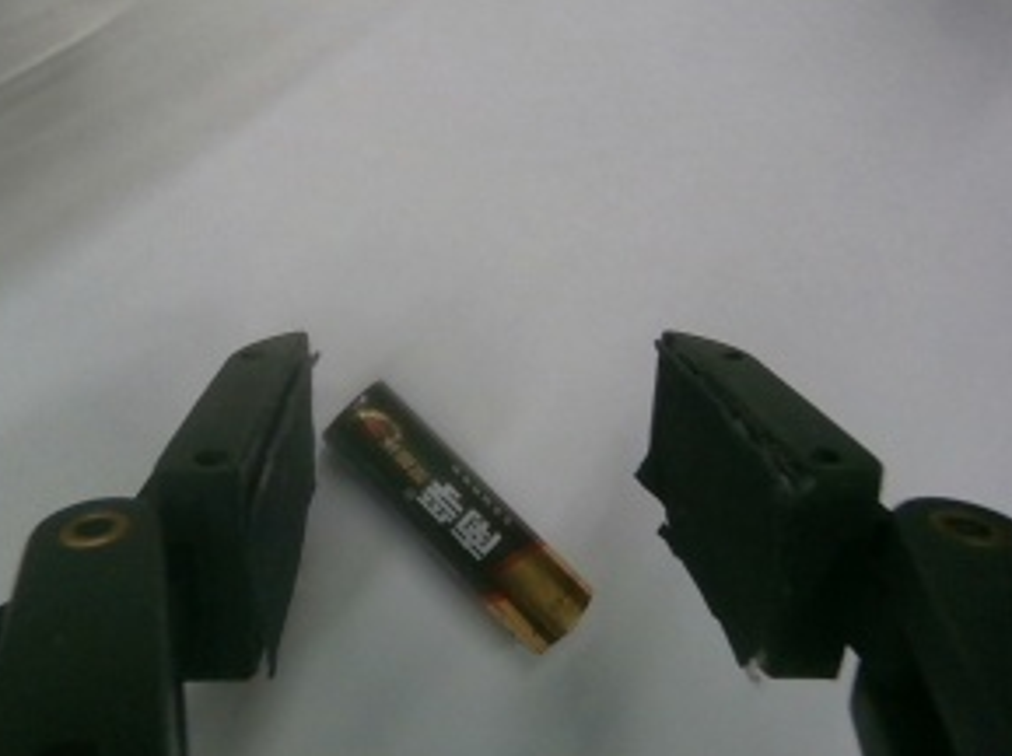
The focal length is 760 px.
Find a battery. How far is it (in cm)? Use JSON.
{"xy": [530, 589], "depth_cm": 12.1}
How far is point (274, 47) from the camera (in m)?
0.164
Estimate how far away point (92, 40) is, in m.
0.153
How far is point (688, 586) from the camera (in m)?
0.141
